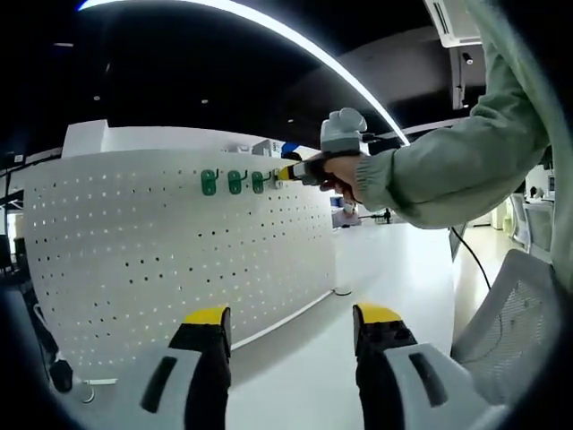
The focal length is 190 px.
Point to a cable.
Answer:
[343,295]

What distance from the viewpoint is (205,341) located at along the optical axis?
68mm

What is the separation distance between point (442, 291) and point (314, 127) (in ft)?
12.788

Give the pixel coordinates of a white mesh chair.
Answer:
[514, 332]

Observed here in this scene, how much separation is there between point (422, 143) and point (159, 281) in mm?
396

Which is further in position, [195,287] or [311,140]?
[311,140]

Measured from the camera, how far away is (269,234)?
1.236 feet

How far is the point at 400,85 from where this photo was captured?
228.5 cm

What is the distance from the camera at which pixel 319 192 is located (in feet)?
1.655

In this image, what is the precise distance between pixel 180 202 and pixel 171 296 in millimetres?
147

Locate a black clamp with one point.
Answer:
[59, 374]

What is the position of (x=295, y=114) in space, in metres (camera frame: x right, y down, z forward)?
(0.098, -1.881, 3.039)

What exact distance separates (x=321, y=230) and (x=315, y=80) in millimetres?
2705

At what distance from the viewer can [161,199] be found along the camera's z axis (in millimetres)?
234

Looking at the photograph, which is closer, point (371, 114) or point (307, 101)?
point (307, 101)

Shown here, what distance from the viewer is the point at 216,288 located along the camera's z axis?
28.9 cm

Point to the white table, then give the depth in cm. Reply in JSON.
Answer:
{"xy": [394, 260], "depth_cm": 69.6}

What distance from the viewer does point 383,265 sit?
26.23 inches

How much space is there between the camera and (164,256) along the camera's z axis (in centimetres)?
23.3

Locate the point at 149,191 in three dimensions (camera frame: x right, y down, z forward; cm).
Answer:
(-20.6, -4.1, 22.1)

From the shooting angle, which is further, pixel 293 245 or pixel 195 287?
pixel 293 245

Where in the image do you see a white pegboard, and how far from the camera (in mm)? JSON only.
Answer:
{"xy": [160, 260], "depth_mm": 228}
